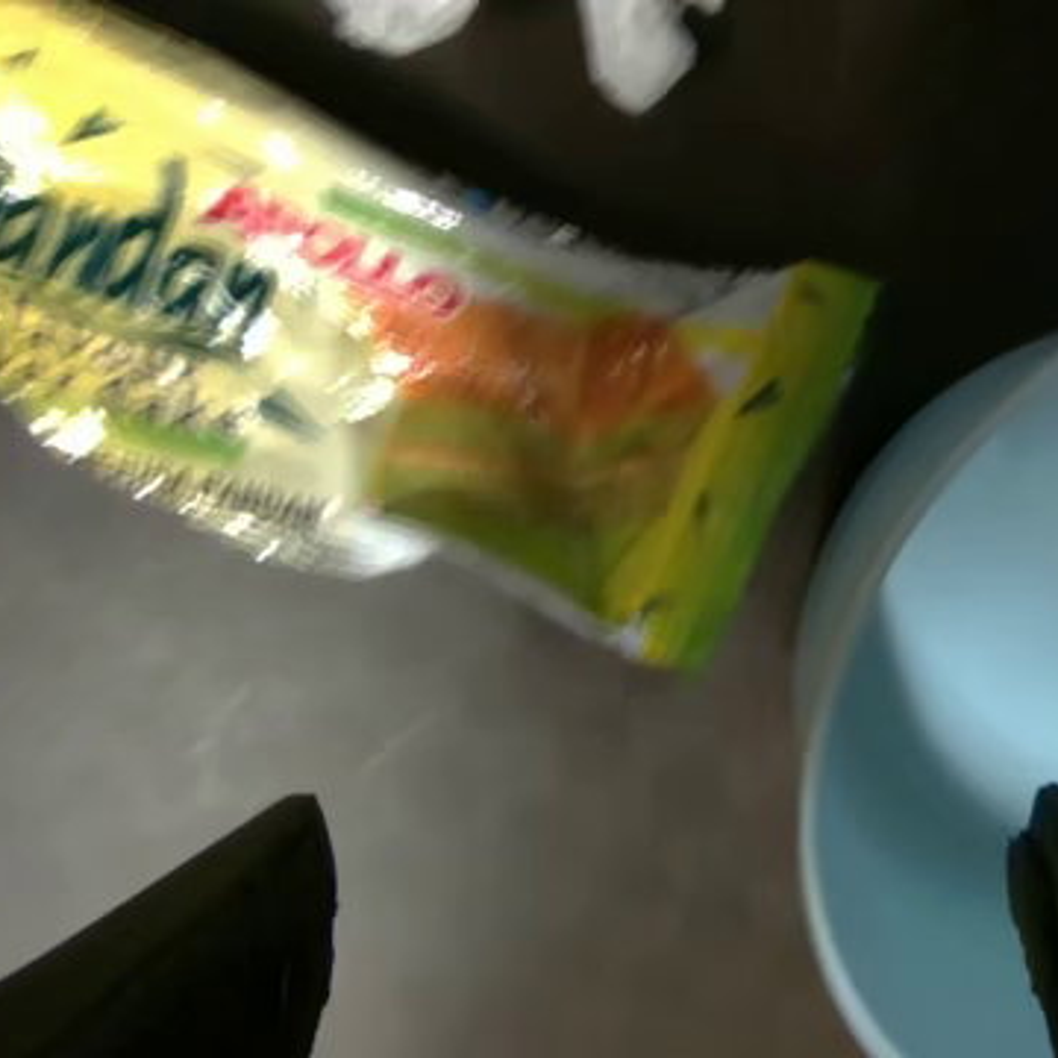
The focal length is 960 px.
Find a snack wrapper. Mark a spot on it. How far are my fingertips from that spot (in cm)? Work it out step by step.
Where the fingertips would meet: pixel (656, 875), depth ≈ 9.5 cm
Snack wrapper: pixel (357, 368), depth ≈ 12.5 cm
Forward = object depth - fingertip depth = 12.5 - 9.5 = 3.0 cm
Right of the fingertips ≈ -3.9 cm
Down from the fingertips ≈ -5.5 cm
Straight-line distance = sqrt(forward^2 + right^2 + down^2) = sqrt(3.0^2 + (-3.9)^2 + (-5.5)^2) = 7.4 cm
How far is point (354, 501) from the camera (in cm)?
13.0
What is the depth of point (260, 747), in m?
0.15
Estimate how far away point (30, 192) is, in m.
0.11
